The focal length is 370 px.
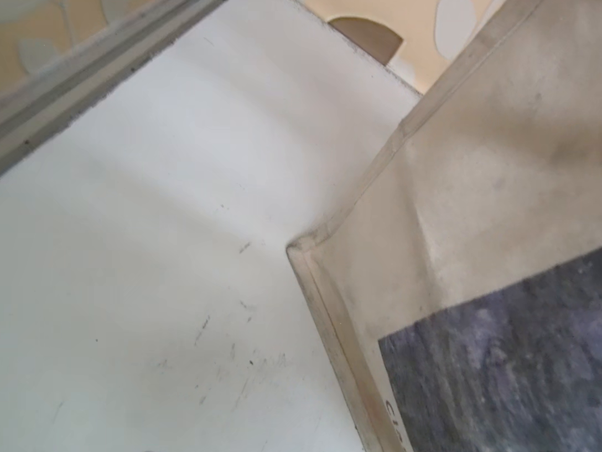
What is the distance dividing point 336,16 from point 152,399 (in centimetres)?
49.9

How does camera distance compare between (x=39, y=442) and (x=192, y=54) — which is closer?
(x=39, y=442)

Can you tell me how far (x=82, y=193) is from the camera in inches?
10.81

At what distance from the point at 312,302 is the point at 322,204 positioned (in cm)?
9.4

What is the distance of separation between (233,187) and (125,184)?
76 millimetres

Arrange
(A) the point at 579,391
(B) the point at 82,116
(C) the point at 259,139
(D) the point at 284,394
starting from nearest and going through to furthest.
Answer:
(A) the point at 579,391, (D) the point at 284,394, (B) the point at 82,116, (C) the point at 259,139

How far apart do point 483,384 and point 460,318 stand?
26 mm

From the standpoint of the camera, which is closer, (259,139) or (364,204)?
(364,204)

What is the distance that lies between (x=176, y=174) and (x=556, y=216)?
0.870 ft

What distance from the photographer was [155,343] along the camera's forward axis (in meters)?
0.238

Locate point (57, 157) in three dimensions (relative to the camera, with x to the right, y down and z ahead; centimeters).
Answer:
(-16.1, -4.1, 28.3)

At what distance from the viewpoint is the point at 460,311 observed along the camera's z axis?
0.487ft

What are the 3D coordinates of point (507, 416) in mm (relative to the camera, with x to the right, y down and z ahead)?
(80, 69, 128)

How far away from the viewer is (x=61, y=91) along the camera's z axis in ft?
1.204

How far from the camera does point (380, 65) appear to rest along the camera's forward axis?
20.24 inches

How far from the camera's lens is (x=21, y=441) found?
7.70 inches

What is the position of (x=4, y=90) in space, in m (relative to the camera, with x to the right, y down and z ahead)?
(-0.232, -0.098, 0.345)

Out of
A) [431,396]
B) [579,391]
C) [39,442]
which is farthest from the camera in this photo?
[39,442]

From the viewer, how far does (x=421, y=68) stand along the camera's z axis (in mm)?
526

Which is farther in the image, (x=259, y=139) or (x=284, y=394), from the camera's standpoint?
(x=259, y=139)

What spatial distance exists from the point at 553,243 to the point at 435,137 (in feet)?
0.237

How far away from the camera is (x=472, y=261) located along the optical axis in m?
0.146

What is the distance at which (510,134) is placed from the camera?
0.445 feet
